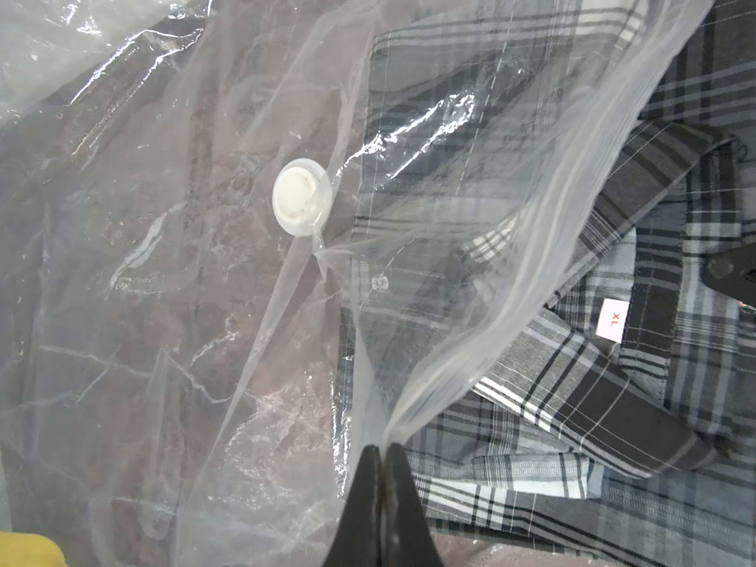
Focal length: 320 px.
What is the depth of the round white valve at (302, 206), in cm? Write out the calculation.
Physical span: about 5.8 cm
Edge pixels: (302, 158), (302, 236)
Span in pixels = 236 - 158 = 78 px
Distance = focal length * physical span / span in pixels = 320 * 5.8 / 78 = 23.8 cm
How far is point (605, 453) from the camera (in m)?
0.163
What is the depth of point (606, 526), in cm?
17.6
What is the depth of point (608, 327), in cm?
18.2
